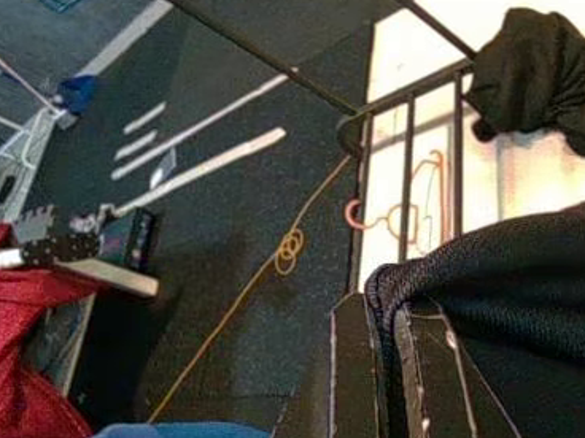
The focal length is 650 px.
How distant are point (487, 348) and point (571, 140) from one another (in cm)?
96.5

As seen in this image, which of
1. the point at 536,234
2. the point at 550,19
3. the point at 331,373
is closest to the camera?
the point at 331,373

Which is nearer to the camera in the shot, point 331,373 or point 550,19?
point 331,373

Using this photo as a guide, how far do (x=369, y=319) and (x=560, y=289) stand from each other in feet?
0.130

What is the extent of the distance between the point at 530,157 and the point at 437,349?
1046 mm

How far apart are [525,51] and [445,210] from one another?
31.0 centimetres

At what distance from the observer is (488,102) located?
3.355 ft

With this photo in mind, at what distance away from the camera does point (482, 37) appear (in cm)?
123.8

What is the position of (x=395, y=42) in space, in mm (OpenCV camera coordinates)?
(237, -409, 1459)

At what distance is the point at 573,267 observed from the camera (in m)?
0.110

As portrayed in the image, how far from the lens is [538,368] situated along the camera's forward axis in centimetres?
10.9

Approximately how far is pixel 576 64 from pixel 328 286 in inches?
24.36

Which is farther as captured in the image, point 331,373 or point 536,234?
point 536,234

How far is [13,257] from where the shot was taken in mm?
1463

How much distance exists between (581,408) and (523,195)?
981 millimetres

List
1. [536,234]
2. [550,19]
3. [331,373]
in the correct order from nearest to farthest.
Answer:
[331,373] < [536,234] < [550,19]

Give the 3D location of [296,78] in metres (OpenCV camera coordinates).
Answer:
(0.008, -0.261, 1.186)

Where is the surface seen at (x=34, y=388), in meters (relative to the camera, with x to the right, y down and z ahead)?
(-0.543, 0.355, 1.421)

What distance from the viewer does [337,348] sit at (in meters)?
0.086

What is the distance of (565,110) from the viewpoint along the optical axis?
97.8 cm

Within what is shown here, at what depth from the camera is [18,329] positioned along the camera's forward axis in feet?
4.681

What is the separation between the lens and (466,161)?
1159 millimetres
